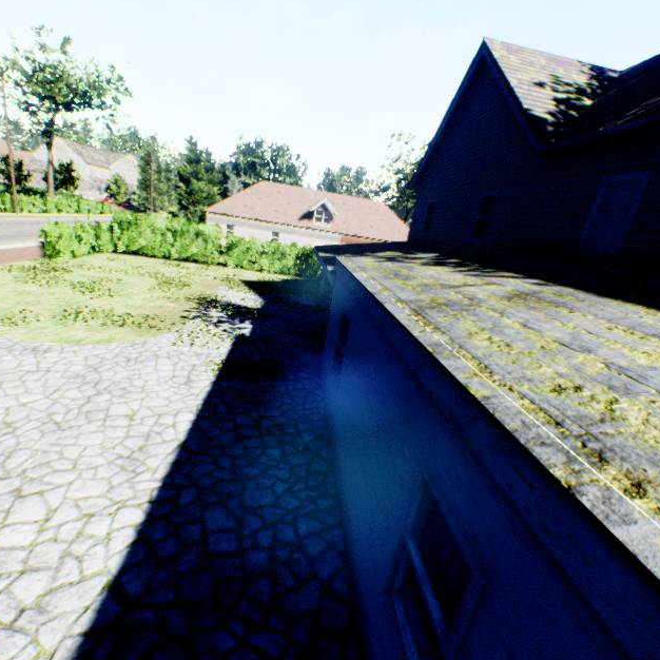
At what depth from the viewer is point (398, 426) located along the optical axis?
342cm

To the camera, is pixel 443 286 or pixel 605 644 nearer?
pixel 605 644

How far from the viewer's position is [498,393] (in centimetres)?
192

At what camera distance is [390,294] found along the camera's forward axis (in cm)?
439

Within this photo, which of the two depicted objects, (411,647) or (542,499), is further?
(411,647)

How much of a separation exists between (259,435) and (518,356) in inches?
218

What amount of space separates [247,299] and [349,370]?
12002mm

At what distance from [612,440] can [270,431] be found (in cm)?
623

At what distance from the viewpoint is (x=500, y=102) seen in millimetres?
11455

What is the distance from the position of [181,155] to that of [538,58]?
35.9 meters

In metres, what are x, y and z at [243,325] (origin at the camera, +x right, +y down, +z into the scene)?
(-3.40, -0.18, 13.15)

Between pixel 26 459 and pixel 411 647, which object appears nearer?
pixel 411 647

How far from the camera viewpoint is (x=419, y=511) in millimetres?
2936

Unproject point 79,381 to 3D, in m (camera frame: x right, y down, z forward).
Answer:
(-5.70, 1.16, 7.62)

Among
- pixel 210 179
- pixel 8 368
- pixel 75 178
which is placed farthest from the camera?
pixel 75 178

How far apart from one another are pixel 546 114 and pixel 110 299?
16.1 m

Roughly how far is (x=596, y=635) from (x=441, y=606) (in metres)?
1.86

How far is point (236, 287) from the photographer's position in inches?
760

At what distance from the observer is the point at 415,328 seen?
10.1 feet

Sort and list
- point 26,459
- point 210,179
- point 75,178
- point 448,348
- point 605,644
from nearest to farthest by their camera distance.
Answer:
point 605,644
point 448,348
point 26,459
point 210,179
point 75,178

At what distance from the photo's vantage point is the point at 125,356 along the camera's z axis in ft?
29.8

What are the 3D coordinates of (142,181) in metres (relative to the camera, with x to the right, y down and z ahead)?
(-37.21, -29.44, 66.81)

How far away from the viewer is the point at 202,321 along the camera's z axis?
12.9 meters
